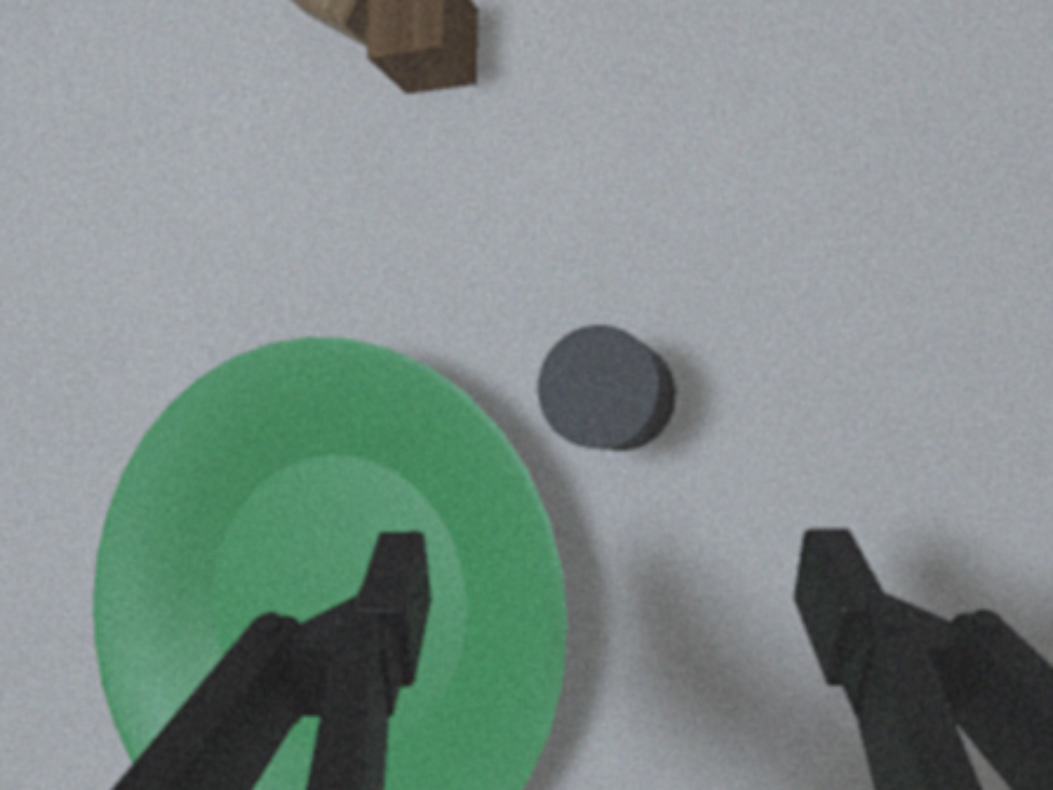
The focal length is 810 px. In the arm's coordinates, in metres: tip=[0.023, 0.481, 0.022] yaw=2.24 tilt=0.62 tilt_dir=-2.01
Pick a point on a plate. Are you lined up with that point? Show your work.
Plate: pixel (297, 537)
Going straight down, the gripper lands at: (672, 538)
Offset right in the image ≈ -0.123 m
Offset up in the image ≈ -0.002 m
Image right, in the arm's axes = (cos(yaw), sin(yaw)) = (cos(2.24), sin(2.24)) = (-0.620, 0.784)
Image up, in the arm's axes = (-sin(yaw), cos(yaw)) = (-0.784, -0.620)
Move = offset right · image right + offset up · image up = -0.123 · (-0.620, 0.784) + (-0.002) · (-0.784, -0.620) = (0.078, -0.095) m
New position = tip + move = (0.023, 0.481) + (0.078, -0.095) = (0.101, 0.386) m
Distance to move = √(0.078² + (-0.095)²) = 0.123 m
Lined up (within 0.02 m)? 0.123 ≥ 0.02, so no
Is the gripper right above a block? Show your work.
Block: pixel (421, 29)
Going straight down, the gripper lands at: (672, 538)
Offset right in the image ≈ -0.067 m
Offset up in the image ≈ 0.150 m
Image right, in the arm's axes = (cos(yaw), sin(yaw)) = (cos(2.24), sin(2.24)) = (-0.620, 0.784)
Image up, in the arm's axes = (-sin(yaw), cos(yaw)) = (-0.784, -0.620)
Move = offset right · image right + offset up · image up = -0.067 · (-0.620, 0.784) + 0.150 · (-0.784, -0.620) = (-0.076, -0.146) m
New position = tip + move = (0.023, 0.481) + (-0.076, -0.146) = (-0.053, 0.335) m
Distance to move = √((-0.076)² + (-0.146)²) = 0.165 m
Lined up (within 0.02 m)? 0.165 ≥ 0.02, so no
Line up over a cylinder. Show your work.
Cylinder: pixel (605, 389)
Going straight down, the gripper lands at: (672, 538)
Offset right in the image ≈ -0.012 m
Offset up in the image ≈ 0.040 m
Image right, in the arm's axes = (cos(yaw), sin(yaw)) = (cos(2.24), sin(2.24)) = (-0.620, 0.784)
Image up, in the arm's axes = (-sin(yaw), cos(yaw)) = (-0.784, -0.620)
Move = offset right · image right + offset up · image up = -0.012 · (-0.620, 0.784) + 0.040 · (-0.784, -0.620) = (-0.024, -0.034) m
New position = tip + move = (0.023, 0.481) + (-0.024, -0.034) = (-0.001, 0.447) m
Distance to move = √((-0.024)² + (-0.034)²) = 0.042 m
Already lined up (within 0.02 m)? 0.042 ≥ 0.02, so no
